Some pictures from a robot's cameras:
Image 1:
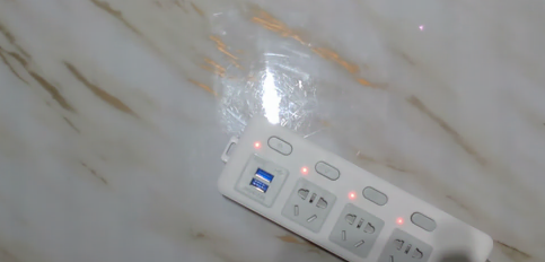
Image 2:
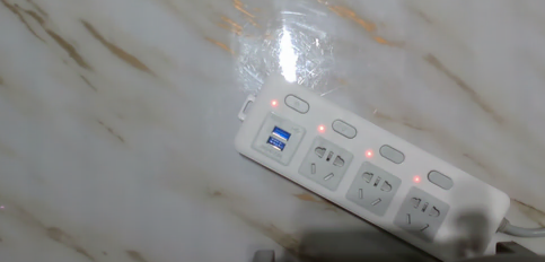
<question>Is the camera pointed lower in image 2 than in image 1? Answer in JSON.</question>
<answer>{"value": "yes"}</answer>
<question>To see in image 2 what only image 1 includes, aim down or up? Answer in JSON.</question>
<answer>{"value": "up"}</answer>
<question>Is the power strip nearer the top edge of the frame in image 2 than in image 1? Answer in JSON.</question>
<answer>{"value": "yes"}</answer>
